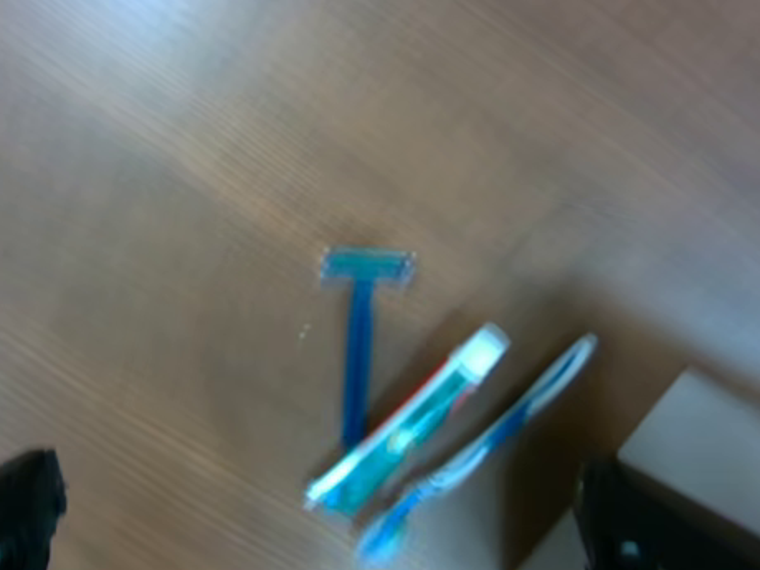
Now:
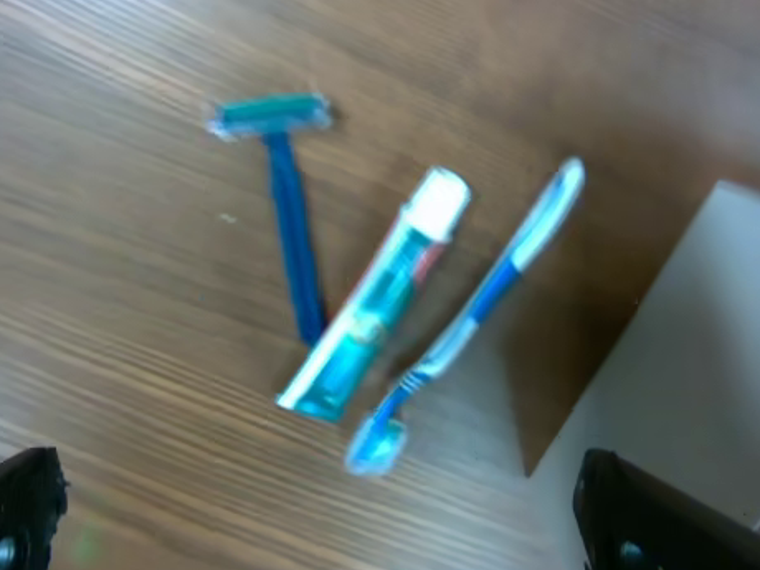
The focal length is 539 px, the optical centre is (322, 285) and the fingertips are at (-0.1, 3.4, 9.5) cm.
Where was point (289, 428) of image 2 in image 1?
[308, 517]
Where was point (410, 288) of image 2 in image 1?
[443, 414]
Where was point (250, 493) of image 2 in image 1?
[248, 568]
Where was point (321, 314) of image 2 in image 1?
[363, 425]
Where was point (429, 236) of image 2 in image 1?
[467, 377]
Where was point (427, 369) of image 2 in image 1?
[440, 479]
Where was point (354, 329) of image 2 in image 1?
[389, 440]
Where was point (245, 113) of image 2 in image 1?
[346, 262]
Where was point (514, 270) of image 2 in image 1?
[528, 412]
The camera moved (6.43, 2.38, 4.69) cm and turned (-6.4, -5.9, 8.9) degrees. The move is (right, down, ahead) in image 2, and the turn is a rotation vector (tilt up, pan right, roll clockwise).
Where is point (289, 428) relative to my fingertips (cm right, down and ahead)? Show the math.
Match in image 1: (308, 517)
Lens distortion: small
Corrected for the turn = (308, 517) rotated by (6.4, 5.9, -8.9) degrees = (393, 445)
Disparity in x = 393 − 289 = 104 px
Pixels from centre = 393 − 322 = 71 px
Depth = (focal length × move right − pixels from centre × move ahead) ÷ disparity = (539 × 6.43 − 71 × 4.69) ÷ 104 = (3465.77 − 332.99) ÷ 104 = 3132.78 ÷ 104 = 30.1 cm
Right of the camera = (x − centre x) × depth ÷ focal length = (289 − 322) × 30.1 ÷ 539 = -1.8 cm
Down from the camera = (y − centre y) × depth ÷ focal length = (428 − 285) × 30.1 ÷ 539 = 8.0 cm
Offset = (right, down, depth) − fingertips = (-1.8, 8.0, 30.1) − (-0.1, 3.4, 9.5) = (-1.7, 4.6, 20.6) cm
Between the fingers? no
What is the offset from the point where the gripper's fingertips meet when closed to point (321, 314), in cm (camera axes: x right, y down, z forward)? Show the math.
Match in image 1: (363, 425)
Lens distortion: small
Corrected for the turn = (363, 425) rotated by (6.4, 5.9, -8.9) degrees = (434, 352)
Disparity in x = 434 − 321 = 113 px
Pixels from centre = 434 − 322 = 112 px
Depth = (focal length × move right − pixels from centre × move ahead) ÷ disparity = (539 × 6.43 − 112 × 4.69) ÷ 113 = (3465.77 − 525.28) ÷ 113 = 2940.49 ÷ 113 = 26.0 cm
Right of the camera = (x − centre x) × depth ÷ focal length = (321 − 322) × 26.0 ÷ 539 = 0.0 cm
Down from the camera = (y − centre y) × depth ÷ focal length = (314 − 285) × 26.0 ÷ 539 = 1.4 cm
Offset = (right, down, depth) − fingertips = (0.0, 1.4, 26.0) − (-0.1, 3.4, 9.5) = (0.1, -2.0, 16.5) cm
Between the fingers? no
